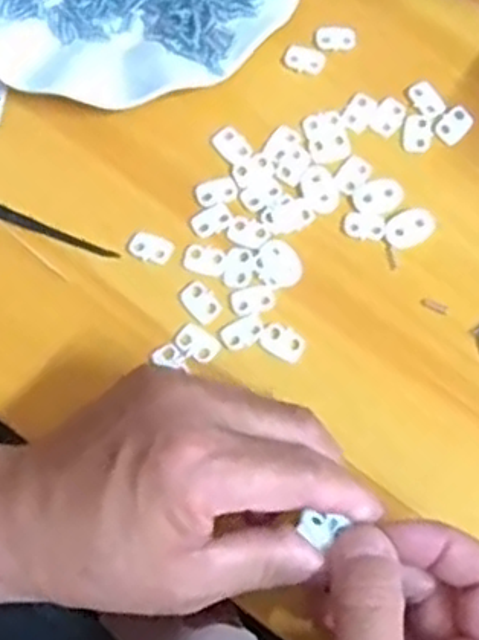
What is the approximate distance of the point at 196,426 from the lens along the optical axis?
29.5 centimetres

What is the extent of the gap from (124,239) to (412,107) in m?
0.151

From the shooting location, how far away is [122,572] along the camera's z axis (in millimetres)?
299

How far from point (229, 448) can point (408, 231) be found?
0.165m

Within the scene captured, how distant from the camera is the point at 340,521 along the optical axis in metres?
0.329

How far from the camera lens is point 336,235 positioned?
16.28 inches

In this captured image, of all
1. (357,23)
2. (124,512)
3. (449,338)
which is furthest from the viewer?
(357,23)

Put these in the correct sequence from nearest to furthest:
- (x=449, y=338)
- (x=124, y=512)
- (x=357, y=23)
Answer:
1. (x=124, y=512)
2. (x=449, y=338)
3. (x=357, y=23)

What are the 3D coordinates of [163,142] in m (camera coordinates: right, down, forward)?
(-0.035, -0.083, 0.431)

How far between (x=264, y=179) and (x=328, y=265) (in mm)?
52

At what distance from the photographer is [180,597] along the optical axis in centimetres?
31.0

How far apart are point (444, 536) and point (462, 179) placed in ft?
0.590

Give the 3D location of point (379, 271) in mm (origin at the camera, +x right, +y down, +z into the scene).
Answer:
(63, -22, 410)

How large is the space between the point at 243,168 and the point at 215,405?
15.5 cm

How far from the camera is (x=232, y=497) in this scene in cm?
29.4

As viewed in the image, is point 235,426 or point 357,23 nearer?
point 235,426

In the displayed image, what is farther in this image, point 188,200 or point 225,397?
point 188,200

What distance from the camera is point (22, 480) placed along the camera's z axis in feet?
1.044

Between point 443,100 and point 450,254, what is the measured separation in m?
0.079

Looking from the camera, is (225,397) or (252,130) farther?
(252,130)

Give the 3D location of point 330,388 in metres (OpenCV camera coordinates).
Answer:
(0.040, 0.030, 0.397)

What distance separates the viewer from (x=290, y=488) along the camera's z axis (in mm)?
303

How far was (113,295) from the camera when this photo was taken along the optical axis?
0.410 meters
